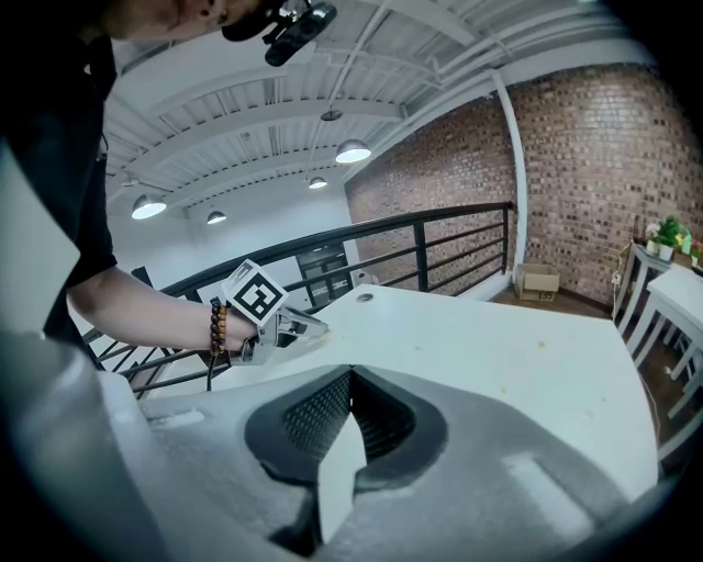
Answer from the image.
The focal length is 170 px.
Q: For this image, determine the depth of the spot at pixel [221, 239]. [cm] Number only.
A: 446.6
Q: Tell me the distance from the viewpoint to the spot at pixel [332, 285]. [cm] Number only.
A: 644.5
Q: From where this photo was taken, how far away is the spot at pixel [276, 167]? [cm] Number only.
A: 326.5
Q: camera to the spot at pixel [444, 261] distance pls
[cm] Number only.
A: 123.3
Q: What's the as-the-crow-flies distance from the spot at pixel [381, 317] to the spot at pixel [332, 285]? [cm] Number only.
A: 607.9
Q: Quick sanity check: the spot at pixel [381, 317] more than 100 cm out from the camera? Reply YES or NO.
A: NO.
